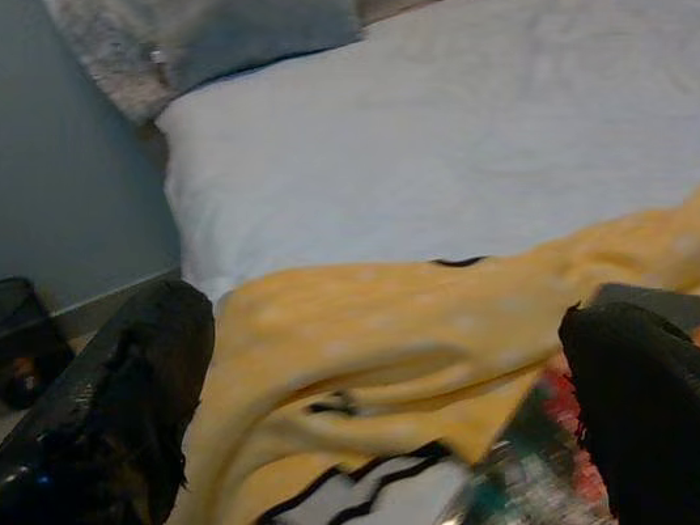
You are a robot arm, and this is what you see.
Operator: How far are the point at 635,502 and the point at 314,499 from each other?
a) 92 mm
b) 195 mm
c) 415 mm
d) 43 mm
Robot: b) 195 mm
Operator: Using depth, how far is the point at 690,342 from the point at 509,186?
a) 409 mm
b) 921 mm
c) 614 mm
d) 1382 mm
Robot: a) 409 mm
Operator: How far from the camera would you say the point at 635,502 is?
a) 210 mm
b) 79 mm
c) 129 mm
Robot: b) 79 mm
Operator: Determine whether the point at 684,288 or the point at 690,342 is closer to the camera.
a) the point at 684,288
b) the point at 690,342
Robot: b) the point at 690,342
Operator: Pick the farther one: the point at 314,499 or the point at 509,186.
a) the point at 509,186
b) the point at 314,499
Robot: a) the point at 509,186
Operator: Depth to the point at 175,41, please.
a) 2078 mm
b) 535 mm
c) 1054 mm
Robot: c) 1054 mm
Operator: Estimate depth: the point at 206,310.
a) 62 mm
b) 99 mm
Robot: b) 99 mm
